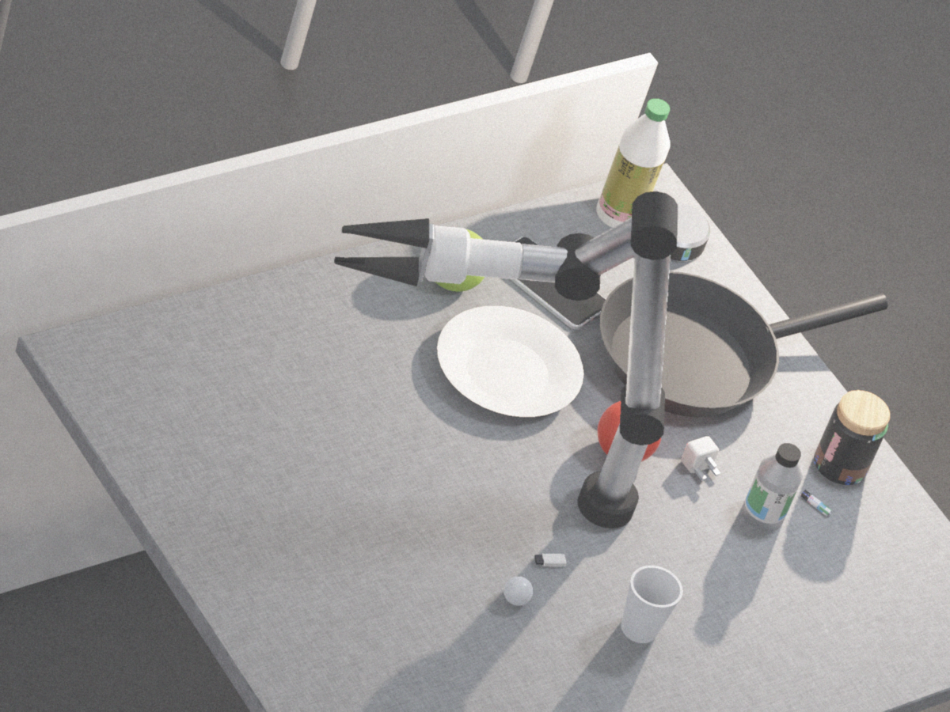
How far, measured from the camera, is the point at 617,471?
17.219ft

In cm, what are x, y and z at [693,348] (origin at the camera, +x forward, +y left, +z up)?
(555.4, -28.4, 1.0)

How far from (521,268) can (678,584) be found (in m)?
0.441

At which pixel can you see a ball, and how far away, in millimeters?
[518, 591], 5156 millimeters

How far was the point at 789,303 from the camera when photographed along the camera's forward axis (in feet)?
21.801

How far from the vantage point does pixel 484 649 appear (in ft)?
16.796

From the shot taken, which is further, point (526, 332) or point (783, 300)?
point (783, 300)

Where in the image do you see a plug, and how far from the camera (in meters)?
(550, 559), 5.233 meters

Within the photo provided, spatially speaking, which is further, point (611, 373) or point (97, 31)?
point (97, 31)

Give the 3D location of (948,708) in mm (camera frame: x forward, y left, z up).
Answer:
(6140, -680, -507)

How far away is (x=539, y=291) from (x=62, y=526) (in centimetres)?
77.2

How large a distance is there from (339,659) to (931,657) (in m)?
0.761

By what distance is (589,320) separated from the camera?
554.1 cm

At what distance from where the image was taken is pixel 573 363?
5.463m

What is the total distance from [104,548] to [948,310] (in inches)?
60.16

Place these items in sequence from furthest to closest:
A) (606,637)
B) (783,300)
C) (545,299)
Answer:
(783,300)
(545,299)
(606,637)

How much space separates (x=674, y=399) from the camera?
5.422 m

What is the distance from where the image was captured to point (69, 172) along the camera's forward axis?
6.466m

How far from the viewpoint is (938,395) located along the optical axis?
21.597ft
